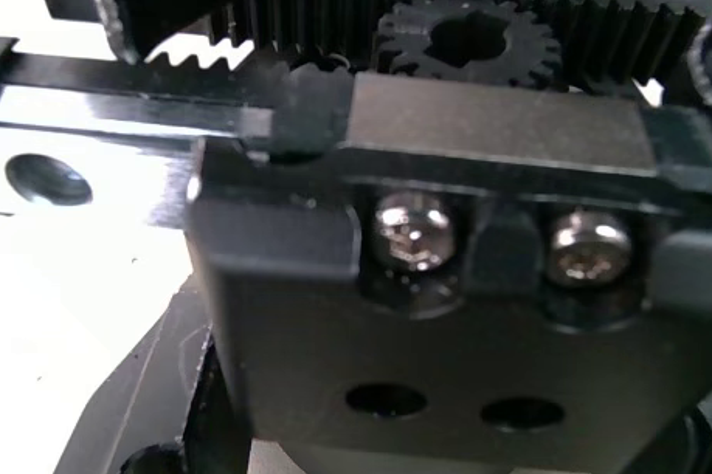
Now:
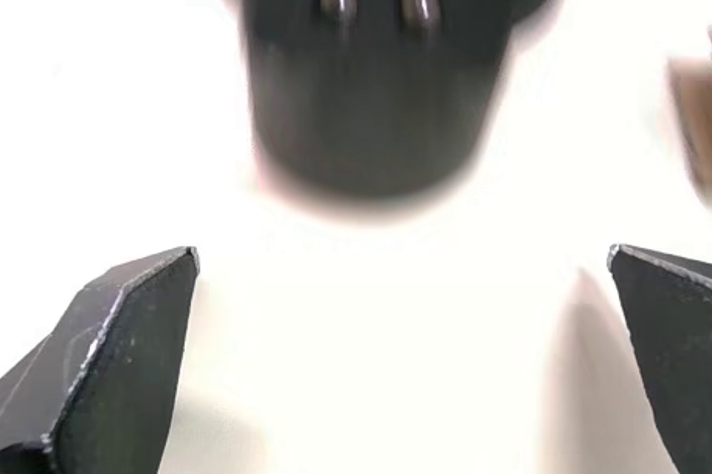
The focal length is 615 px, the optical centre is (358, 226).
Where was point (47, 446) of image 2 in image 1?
on the gripper
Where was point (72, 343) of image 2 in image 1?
on the gripper
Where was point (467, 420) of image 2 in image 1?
out of view
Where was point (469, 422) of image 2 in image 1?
out of view
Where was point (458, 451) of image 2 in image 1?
out of view
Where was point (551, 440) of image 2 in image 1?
out of view
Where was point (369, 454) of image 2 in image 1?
out of view
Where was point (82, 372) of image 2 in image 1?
on the gripper
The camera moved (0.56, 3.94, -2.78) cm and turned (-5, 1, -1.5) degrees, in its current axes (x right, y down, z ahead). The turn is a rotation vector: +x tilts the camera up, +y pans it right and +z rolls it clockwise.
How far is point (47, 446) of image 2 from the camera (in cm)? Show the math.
Match in image 1: it moves with the camera, so can't triangulate
Depth ≈ 5.7 cm
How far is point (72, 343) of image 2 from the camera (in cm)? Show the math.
Match in image 1: it moves with the camera, so can't triangulate
Depth ≈ 6.8 cm
